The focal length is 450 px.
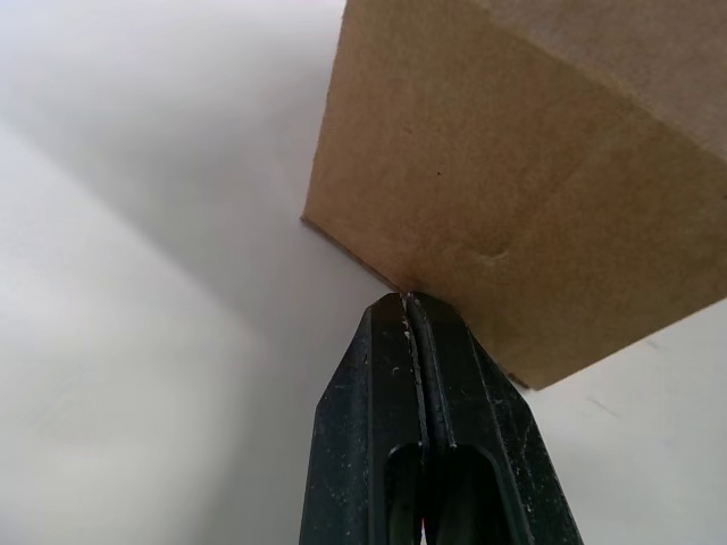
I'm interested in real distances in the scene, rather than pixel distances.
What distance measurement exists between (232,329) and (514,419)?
6.7 cm

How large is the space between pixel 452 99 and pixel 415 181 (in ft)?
0.058

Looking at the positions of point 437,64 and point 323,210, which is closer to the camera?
point 437,64

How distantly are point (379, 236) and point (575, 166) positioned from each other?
4.5 cm

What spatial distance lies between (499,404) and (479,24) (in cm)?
5.2

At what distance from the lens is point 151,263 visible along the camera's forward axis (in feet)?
0.357

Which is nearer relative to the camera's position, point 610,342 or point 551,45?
point 551,45

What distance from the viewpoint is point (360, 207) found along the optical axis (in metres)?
0.096

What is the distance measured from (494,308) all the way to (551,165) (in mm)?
35

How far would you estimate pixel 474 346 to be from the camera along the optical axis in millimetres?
70

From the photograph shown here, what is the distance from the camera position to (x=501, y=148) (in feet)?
0.222

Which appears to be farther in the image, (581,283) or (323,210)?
(323,210)

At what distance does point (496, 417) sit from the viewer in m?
0.061

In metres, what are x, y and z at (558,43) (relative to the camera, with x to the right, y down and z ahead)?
(0.025, -0.030, 0.057)

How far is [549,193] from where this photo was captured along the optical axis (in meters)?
0.068

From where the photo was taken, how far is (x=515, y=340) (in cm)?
9.6

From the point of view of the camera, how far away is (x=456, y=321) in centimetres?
7.3

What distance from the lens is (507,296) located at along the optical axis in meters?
0.088

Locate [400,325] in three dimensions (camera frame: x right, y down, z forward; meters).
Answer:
(0.006, 0.009, 0.074)

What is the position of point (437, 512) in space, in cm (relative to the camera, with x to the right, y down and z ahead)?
(1.0, 3.3, 6.1)

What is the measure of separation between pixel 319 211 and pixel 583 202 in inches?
2.42
